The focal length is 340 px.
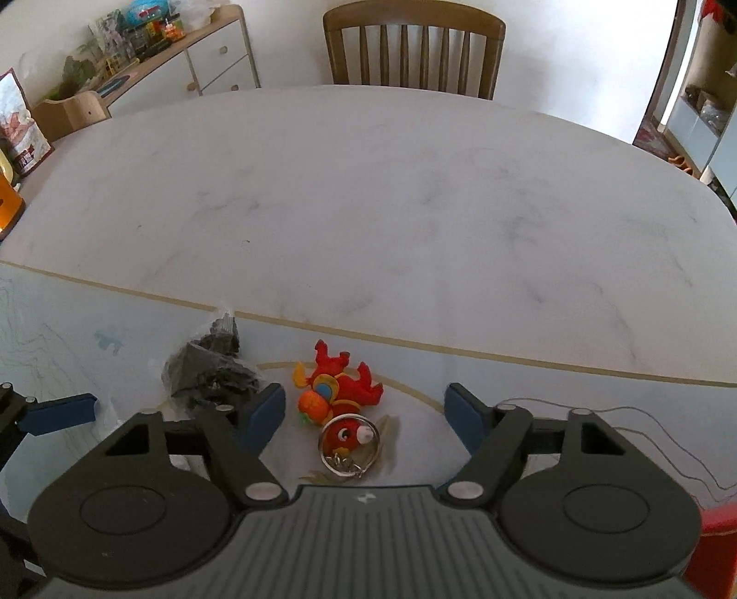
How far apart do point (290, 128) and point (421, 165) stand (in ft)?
0.45

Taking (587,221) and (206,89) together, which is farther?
(206,89)

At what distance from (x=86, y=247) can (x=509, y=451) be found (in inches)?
14.16

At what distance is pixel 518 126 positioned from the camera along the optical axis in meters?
0.28

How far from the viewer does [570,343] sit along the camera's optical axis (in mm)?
172

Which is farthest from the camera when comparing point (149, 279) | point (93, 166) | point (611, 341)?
point (93, 166)

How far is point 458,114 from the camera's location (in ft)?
0.96

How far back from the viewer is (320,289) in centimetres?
20.2

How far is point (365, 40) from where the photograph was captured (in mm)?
704

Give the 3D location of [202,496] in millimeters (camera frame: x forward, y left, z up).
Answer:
(50, 29, -34)

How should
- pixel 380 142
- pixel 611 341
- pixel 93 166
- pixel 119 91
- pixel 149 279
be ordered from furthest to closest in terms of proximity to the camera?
1. pixel 119 91
2. pixel 93 166
3. pixel 380 142
4. pixel 149 279
5. pixel 611 341

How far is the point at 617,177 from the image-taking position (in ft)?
0.80

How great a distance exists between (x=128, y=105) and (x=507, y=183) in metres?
0.70

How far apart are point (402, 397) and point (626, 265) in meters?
0.19

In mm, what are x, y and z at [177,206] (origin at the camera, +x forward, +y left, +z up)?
(255, 161, 86)

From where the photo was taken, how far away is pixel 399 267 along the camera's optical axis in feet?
0.68

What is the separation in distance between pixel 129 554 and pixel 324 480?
0.408 ft

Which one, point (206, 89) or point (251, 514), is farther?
point (206, 89)

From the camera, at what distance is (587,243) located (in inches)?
8.18

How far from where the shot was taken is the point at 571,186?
0.778ft

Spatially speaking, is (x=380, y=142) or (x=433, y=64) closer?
(x=380, y=142)

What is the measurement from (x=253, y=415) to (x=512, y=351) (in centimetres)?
13.7

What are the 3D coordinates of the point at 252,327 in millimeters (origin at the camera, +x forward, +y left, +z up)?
(191, 65, -12)
